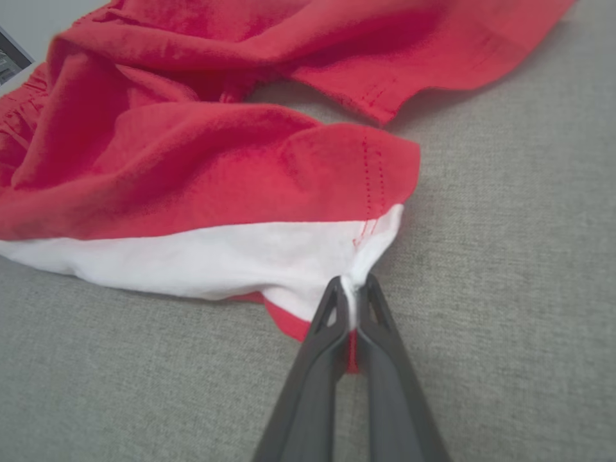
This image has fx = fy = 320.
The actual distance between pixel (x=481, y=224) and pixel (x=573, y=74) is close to 3.2 inches.
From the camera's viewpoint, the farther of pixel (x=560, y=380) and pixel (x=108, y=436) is pixel (x=108, y=436).
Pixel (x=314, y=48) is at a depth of 5.7 inches.
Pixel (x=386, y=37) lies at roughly 5.4 inches from the camera.
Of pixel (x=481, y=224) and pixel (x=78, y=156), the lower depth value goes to pixel (x=481, y=224).
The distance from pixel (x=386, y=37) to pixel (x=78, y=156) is 6.5 inches.
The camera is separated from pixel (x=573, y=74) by 4.4 inches.
